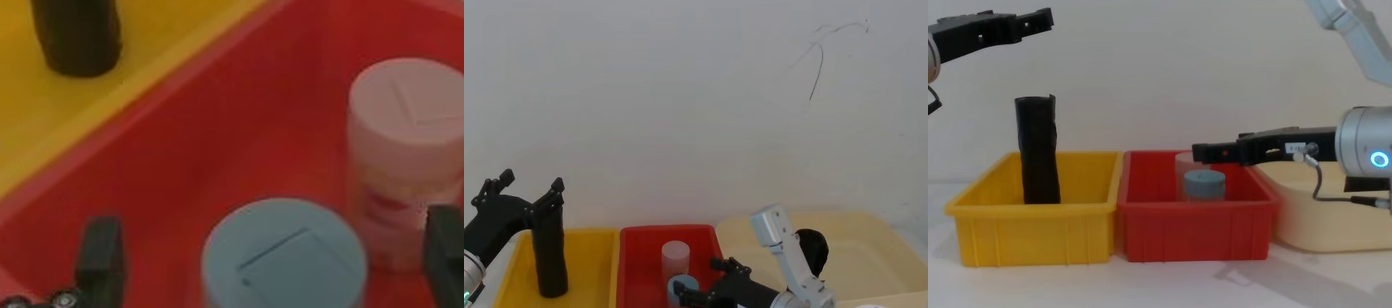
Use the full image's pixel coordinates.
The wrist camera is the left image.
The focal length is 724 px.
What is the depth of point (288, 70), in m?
0.386
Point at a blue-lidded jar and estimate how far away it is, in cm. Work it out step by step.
Pixel: (283, 283)
Endpoints: (202, 287), (366, 287)
Size in the image = 366 - 202 = 164 px
Real size ~ 4.9 cm
Distance = focal length * real size / size in the image = 724 * 4.9 / 164 = 21.6 cm
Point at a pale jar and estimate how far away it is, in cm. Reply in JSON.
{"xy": [410, 162], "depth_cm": 26.9}
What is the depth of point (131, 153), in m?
0.303
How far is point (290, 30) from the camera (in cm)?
37.5
